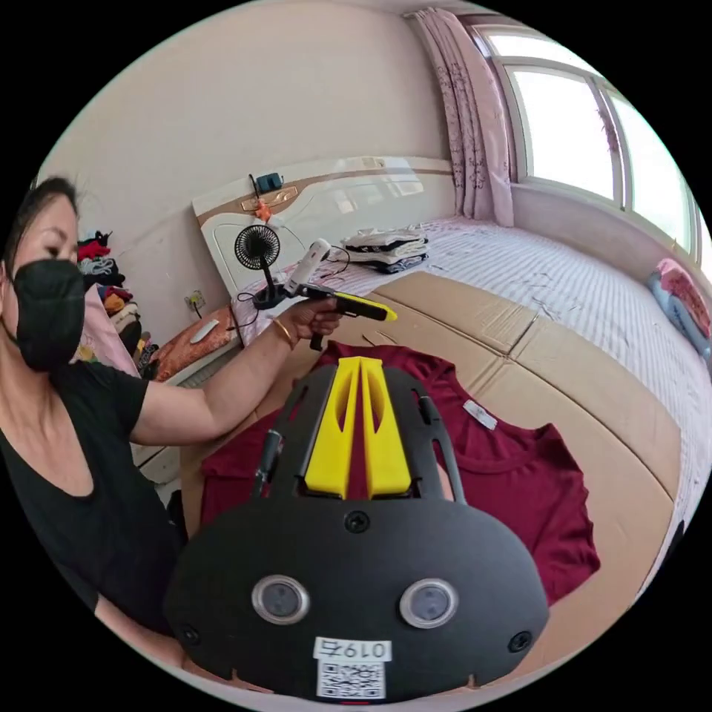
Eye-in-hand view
Operator: Which object has the greater depth, pixel 498,238 or pixel 475,501?
Robot: Pixel 498,238.
Operator: Range to pixel 377,289?
Robot: 79.3 centimeters.
Operator: depth of pixel 523,237
Robot: 115.9 centimeters.
Operator: How much deeper does pixel 515,200 sit in the image than pixel 417,480?
Robot: 115.5 centimeters.
Operator: Find the distance between pixel 523,237 and pixel 515,200.
Robot: 48.8 centimeters.
